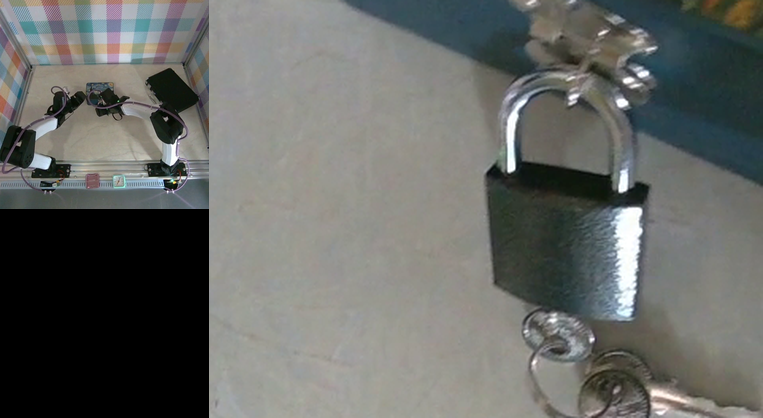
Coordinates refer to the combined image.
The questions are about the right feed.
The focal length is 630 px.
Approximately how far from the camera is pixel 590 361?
14.3 cm

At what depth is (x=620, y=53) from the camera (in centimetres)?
9.2

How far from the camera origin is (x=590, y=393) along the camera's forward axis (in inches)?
5.58

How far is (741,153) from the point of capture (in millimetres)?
121

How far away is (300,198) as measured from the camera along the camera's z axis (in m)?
0.165

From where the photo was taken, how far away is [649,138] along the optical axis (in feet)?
0.478

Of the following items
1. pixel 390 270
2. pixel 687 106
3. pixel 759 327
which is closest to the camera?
pixel 687 106

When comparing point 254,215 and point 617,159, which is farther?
point 254,215

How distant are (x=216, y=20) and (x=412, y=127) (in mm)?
66

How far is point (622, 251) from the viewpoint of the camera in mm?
115

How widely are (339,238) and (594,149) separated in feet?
0.222

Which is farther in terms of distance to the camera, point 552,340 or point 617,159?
point 552,340

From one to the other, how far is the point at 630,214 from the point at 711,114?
0.022 m

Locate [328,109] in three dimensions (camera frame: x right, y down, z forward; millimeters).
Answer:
(-41, -26, 166)

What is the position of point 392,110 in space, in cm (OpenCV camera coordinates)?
(-2.4, -2.5, 16.1)

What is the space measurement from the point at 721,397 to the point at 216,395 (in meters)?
0.126

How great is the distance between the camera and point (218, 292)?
16.7 cm
